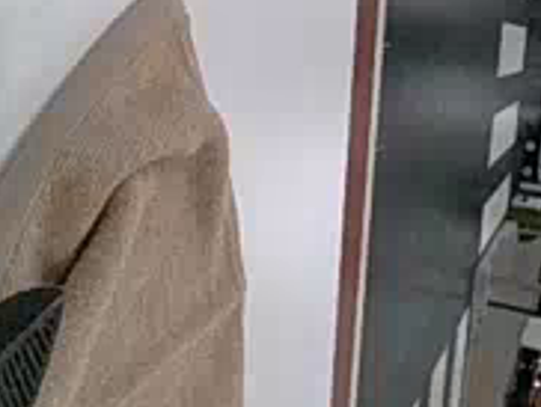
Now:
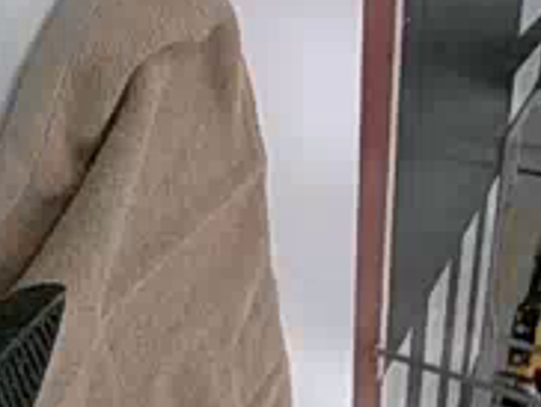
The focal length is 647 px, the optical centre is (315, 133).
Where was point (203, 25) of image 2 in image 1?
[193, 141]
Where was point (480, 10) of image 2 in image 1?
[451, 141]
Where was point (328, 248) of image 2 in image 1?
[303, 384]
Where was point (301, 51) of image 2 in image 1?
[287, 173]
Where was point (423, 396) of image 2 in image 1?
out of view
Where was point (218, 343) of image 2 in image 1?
out of view
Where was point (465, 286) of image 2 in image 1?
out of view
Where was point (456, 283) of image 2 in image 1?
out of view
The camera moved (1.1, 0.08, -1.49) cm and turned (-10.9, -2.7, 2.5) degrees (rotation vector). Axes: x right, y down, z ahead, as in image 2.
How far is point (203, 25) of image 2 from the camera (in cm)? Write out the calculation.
In image 1: (193, 141)
Lens distortion: small
Corrected for the turn = (193, 141) rotated by (10.9, 2.7, -2.5) degrees = (221, 22)
Parallax in x = 221 - 203 = 18 px
Pixels from centre = 221 - 315 = -94 px
Depth = (focal length * move right - pixels from centre * move ahead) / parallax = (647 * 1.1 - (-94) * (-1.49)) / 18 = (711.7 - 140.06) / 18 = 571.64 / 18 = 31.8 cm
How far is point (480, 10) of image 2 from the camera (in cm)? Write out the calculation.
In image 1: (451, 141)
Lens distortion: small
Corrected for the turn = (451, 141) rotated by (10.9, 2.7, -2.5) degrees = (483, 9)
Parallax in x = 483 - 480 = 3 px, too small to triangulate
Depth: about 474.0 cm
